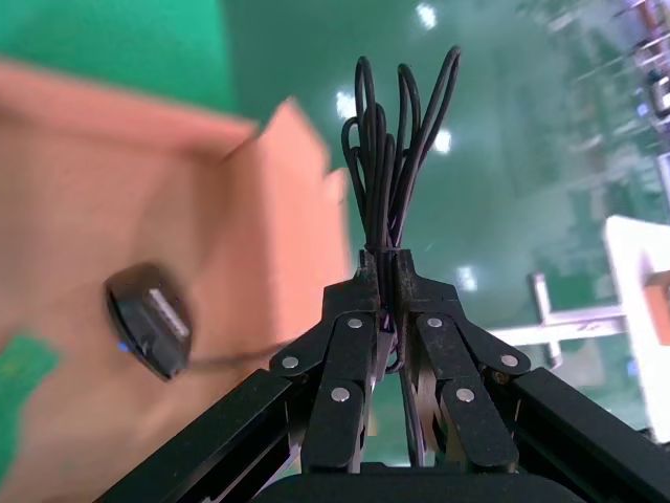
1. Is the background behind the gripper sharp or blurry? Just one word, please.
Blurry
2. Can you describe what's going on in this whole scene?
A black two-jawed gripper is pinching a looped bundle of thin black cable. To the left is an open cardboard box with a dark, rounded device inside it, and beyond that is a shiny green floor. A white surface and some blurry equipment are visible off to the right.
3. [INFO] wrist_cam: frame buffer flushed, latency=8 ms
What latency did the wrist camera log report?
8 ms
4. Need depth of pixel 25,119 from the camera.
310 millimetres
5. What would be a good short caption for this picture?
Gripper holding a bundled black cable
